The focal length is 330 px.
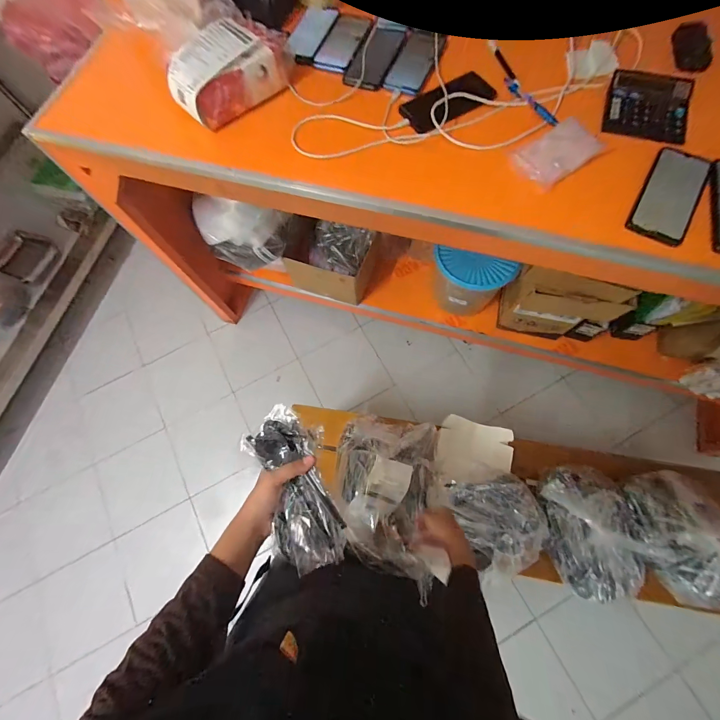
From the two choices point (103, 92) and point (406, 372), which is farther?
point (406, 372)

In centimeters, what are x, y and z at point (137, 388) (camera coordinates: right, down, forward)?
(-99.0, 12.8, 145.6)

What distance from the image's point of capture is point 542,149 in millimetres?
532

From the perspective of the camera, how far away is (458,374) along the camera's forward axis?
142.6cm

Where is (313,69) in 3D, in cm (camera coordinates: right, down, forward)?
(-9.0, -56.9, 64.0)

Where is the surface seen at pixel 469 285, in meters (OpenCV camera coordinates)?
(0.343, -0.235, 1.028)

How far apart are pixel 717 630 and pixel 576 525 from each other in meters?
0.878

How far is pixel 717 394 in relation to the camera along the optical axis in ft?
3.593

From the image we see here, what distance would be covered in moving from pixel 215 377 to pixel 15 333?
2.626 ft

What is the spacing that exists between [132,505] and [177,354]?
2.095 ft

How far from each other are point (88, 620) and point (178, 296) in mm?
1278

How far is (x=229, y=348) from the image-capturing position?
1454mm

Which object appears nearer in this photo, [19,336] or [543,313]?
[543,313]

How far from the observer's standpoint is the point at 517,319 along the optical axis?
109.0cm

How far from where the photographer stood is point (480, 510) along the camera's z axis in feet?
2.284

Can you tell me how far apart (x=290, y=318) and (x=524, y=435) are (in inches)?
43.29

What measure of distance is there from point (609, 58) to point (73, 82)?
1.064 meters

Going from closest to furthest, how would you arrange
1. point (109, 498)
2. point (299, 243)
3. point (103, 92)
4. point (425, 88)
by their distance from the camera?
point (425, 88) → point (103, 92) → point (299, 243) → point (109, 498)

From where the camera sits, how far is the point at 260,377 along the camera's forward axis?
1.449 m

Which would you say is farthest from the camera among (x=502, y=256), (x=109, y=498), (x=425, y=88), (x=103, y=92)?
(x=109, y=498)

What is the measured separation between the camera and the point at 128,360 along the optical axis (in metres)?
1.465

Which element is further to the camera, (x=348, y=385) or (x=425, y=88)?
(x=348, y=385)

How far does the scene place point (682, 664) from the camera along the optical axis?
3.349 feet
